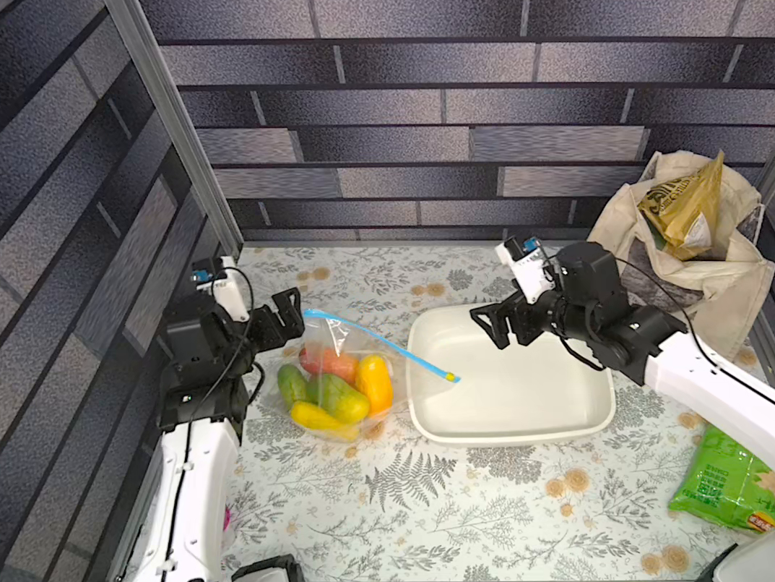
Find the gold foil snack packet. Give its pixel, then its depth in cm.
(678, 211), 94.8 cm
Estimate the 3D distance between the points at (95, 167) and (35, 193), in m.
0.13
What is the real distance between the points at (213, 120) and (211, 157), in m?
0.09
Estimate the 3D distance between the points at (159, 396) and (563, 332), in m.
0.77
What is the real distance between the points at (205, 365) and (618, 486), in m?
0.67
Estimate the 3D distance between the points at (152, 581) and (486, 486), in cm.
56.0
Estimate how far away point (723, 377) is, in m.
0.52
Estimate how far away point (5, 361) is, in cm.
64.0
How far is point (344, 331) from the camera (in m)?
0.79
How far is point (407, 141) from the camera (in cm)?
107.1
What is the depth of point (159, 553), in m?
0.43
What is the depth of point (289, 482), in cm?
88.4
